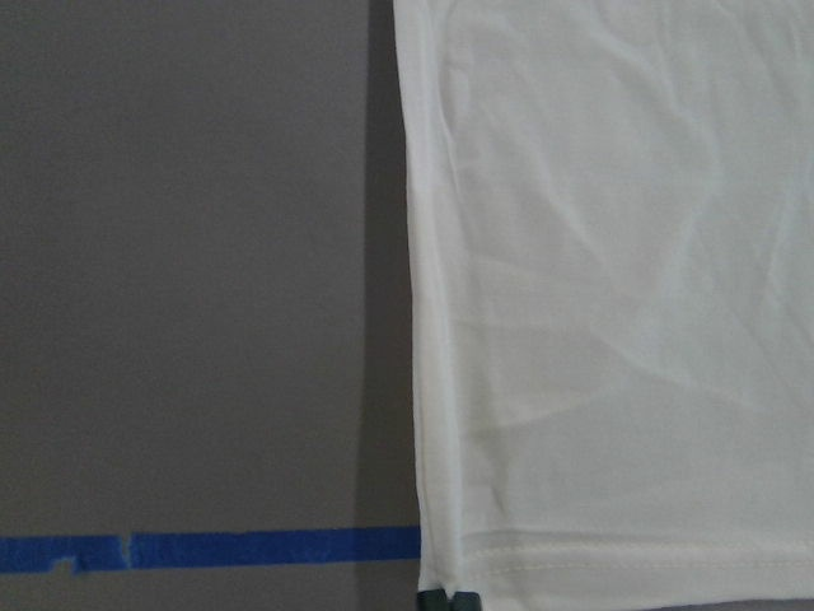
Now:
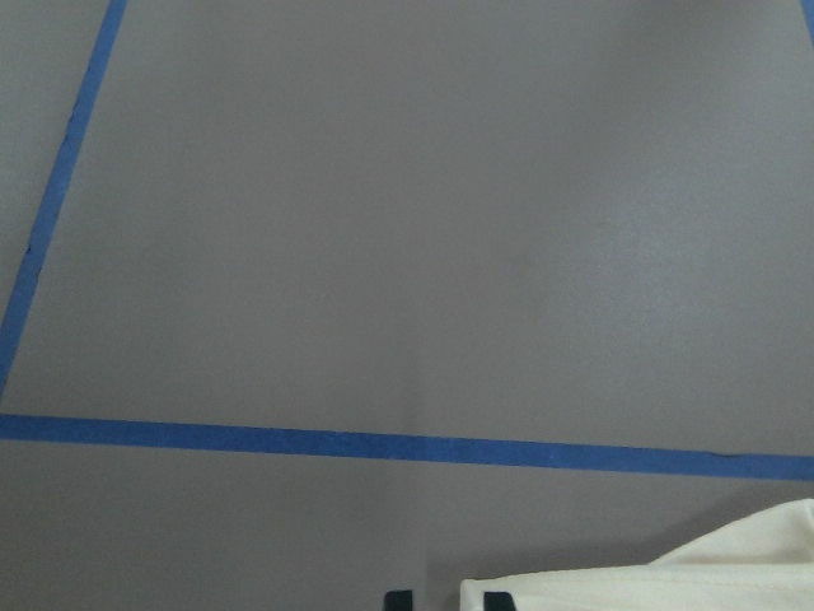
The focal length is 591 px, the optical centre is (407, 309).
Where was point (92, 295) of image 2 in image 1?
out of view
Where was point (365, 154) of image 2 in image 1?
out of view
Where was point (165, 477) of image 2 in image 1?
out of view
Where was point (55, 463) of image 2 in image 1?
out of view
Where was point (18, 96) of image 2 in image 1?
out of view
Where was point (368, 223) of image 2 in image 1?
out of view
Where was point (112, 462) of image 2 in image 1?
out of view
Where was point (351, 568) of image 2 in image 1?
out of view
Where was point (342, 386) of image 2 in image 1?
out of view
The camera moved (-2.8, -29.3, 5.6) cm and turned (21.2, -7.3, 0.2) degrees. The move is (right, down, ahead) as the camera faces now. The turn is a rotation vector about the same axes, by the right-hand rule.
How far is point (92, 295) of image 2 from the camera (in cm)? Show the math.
In image 1: out of view, so can't triangulate
Depth by eye ≈ 26.4 cm
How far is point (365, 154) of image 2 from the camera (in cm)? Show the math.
In image 1: out of view, so can't triangulate
Depth by eye ≈ 29.6 cm
